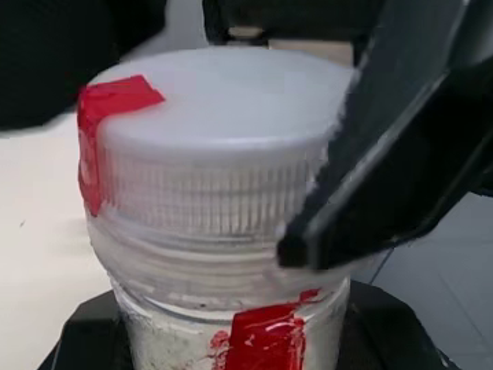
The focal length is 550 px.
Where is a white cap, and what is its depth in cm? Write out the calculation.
Location: (216, 164)
Endpoints: (101, 150), (326, 143)
Apparent size = sqrt((326 - 101)^2 + (150 - 143)^2) = 225 px
Actual size ≈ 2.4 cm
Distance from the camera = focal length * actual size / apparent size = 550 * 2.4 / 225 = 5.9 cm
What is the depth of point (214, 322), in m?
0.07
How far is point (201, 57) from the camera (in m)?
0.08
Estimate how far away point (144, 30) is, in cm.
10.8
